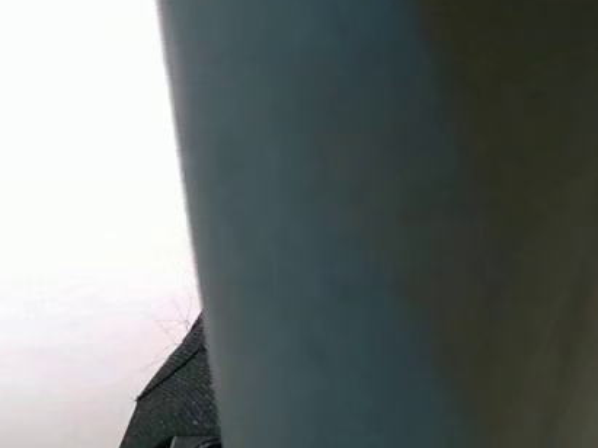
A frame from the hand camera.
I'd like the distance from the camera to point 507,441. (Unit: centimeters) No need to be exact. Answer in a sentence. From the viewpoint of this photo, point 507,441 is 8 cm away.
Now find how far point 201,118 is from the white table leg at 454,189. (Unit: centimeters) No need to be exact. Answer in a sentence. The white table leg at 454,189 and point 201,118 sit about 3 cm from each other.
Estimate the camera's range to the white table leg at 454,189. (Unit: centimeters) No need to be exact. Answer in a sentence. Measured from the camera, the white table leg at 454,189 is 7 cm away.
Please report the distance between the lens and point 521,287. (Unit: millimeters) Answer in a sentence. The distance from the camera to point 521,287 is 66 mm.
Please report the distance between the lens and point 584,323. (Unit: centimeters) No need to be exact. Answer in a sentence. Relative to the camera, point 584,323 sits at a depth of 7 cm.
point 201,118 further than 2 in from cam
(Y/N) Y
